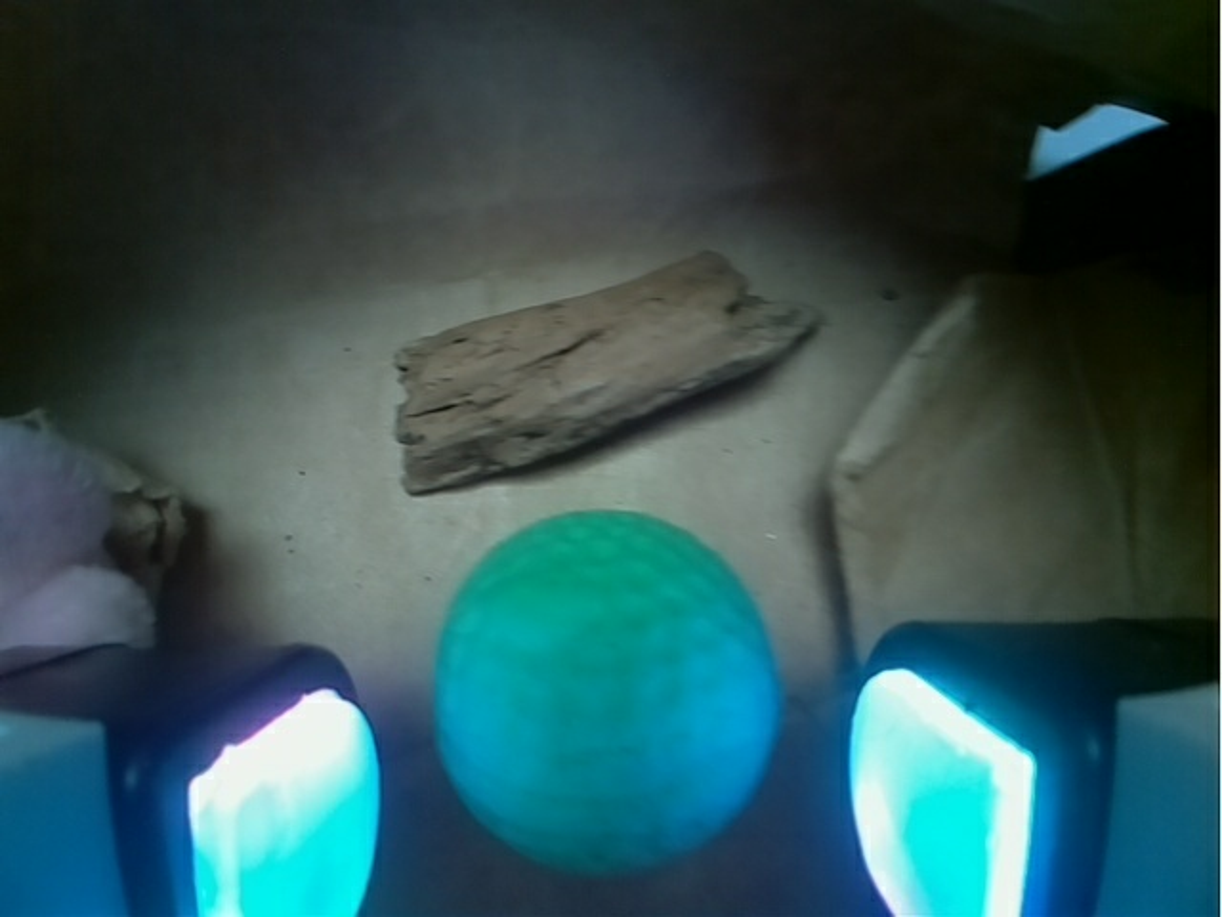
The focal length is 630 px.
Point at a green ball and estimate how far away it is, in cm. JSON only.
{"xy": [608, 686], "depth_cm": 5.9}
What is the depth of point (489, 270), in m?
0.10
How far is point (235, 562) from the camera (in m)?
0.09
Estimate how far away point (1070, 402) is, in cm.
9.5
